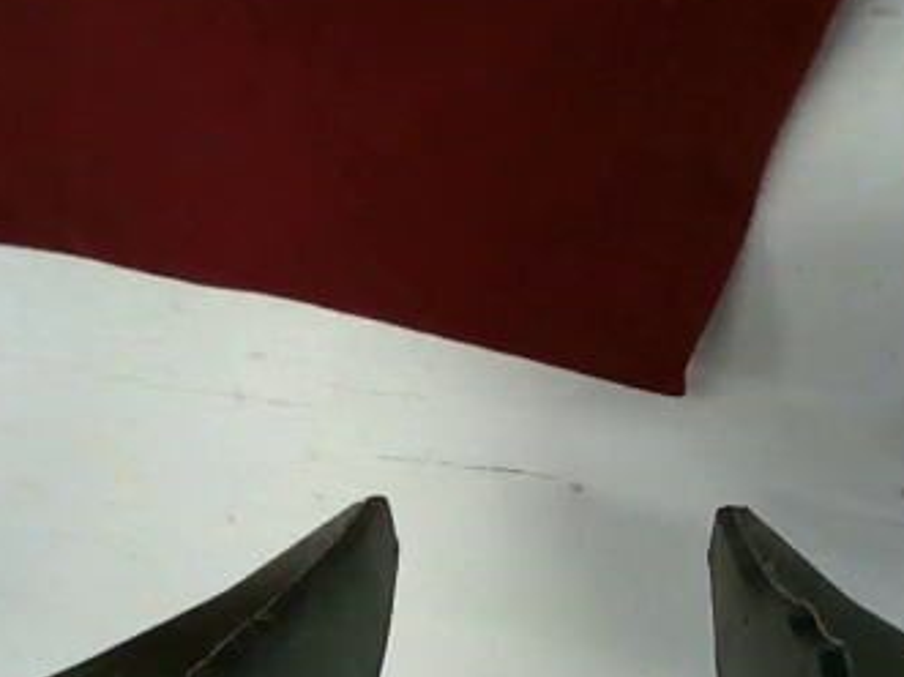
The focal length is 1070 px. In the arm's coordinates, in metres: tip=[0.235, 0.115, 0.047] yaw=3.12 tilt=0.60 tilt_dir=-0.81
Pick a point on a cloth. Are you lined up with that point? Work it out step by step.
Cloth: pixel (416, 34)
Going straight down, the gripper lands at: (644, 431)
Error right in the picture ≈ -0.035 m
Error up in the picture ≈ 0.061 m
Picture right, in the arm's axes = (cos(yaw), sin(yaw)) = (cos(3.12), sin(3.12)) = (-1.000, 0.022)
Picture up, in the arm's axes = (-sin(yaw), cos(yaw)) = (-0.022, -1.000)
Move = error right × picture right + error up × picture up = -0.035 × (-1.000, 0.022) + 0.061 × (-0.022, -1.000) = (0.034, -0.062) m
New position = tip + move = (0.235, 0.115) + (0.034, -0.062) = (0.269, 0.053) m
Distance to move = √(0.034² + (-0.062)²) = 0.071 m
Lined up (within 0.02 m)? 0.071 ≥ 0.02, so no
